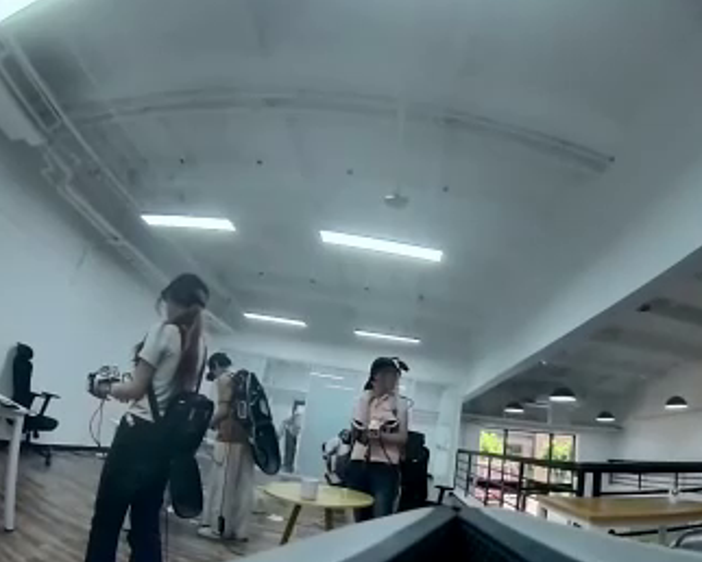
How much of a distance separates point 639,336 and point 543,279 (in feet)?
10.86

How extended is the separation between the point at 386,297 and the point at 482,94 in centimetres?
415.6

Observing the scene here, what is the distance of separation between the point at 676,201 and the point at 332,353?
561.5cm

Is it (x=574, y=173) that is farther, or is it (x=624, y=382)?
(x=624, y=382)

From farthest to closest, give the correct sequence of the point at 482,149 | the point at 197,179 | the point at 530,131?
the point at 197,179, the point at 482,149, the point at 530,131

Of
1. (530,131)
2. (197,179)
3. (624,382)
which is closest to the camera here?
(530,131)

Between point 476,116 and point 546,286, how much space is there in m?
1.87

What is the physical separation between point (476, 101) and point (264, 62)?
5.240ft

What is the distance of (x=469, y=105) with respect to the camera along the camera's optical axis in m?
2.31

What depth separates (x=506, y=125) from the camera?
2.32 meters

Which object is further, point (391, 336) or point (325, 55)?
point (391, 336)

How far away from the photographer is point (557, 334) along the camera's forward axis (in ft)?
8.46

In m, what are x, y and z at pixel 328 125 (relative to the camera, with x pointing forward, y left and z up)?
(3.032, 0.251, 1.416)

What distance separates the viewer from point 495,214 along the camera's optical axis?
3.41 meters

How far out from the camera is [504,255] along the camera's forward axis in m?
4.00

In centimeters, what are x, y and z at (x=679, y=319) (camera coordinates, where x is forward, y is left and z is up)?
(357.2, -518.5, -38.6)

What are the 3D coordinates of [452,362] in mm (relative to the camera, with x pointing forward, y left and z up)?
(5730, -1835, -1499)

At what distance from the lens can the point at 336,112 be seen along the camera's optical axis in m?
2.63

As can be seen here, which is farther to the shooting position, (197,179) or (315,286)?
(315,286)

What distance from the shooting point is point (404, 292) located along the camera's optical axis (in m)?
5.68

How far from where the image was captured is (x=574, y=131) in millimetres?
2138

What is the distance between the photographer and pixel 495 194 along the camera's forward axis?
3.16 metres

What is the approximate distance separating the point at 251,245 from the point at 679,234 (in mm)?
5225
